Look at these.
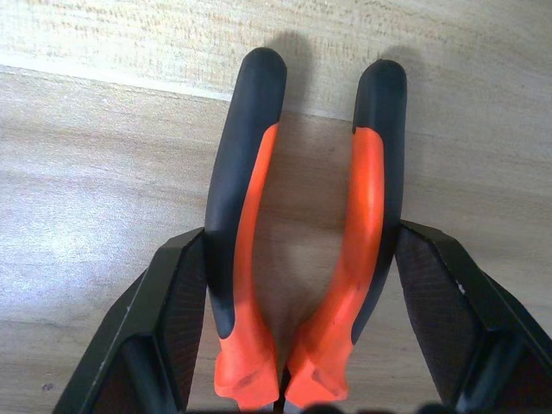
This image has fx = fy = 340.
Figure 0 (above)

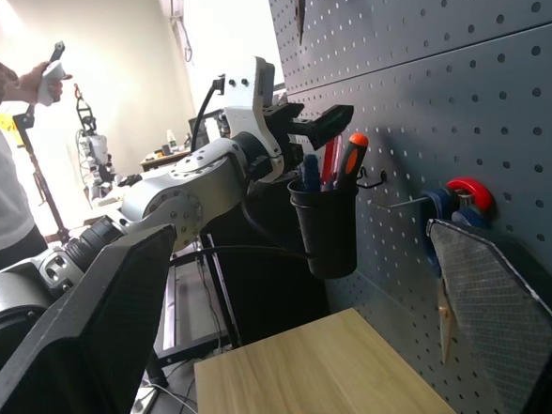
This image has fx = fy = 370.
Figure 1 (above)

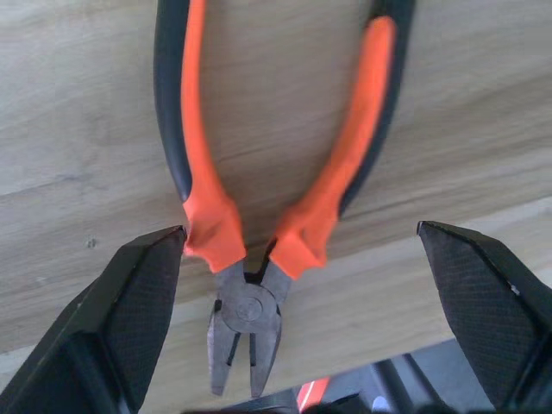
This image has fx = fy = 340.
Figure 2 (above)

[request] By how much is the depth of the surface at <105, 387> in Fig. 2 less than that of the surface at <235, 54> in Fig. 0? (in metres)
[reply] 0.03 m
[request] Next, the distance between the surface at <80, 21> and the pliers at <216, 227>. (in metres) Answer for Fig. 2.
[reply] approx. 0.07 m
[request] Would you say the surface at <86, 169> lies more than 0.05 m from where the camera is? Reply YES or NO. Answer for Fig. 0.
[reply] YES
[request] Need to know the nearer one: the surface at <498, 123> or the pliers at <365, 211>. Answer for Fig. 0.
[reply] the pliers at <365, 211>
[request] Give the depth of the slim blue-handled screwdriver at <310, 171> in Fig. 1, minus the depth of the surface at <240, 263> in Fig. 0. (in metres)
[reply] 0.32 m
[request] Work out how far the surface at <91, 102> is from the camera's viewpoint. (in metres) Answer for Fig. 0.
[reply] approx. 0.09 m
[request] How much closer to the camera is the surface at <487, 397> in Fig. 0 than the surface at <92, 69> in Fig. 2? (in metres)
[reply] 0.03 m
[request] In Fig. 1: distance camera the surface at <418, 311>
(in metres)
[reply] approx. 0.43 m
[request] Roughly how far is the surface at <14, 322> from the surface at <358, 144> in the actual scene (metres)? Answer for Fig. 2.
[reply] approx. 0.13 m
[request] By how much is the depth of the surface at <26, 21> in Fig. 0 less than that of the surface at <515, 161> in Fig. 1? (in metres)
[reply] 0.16 m
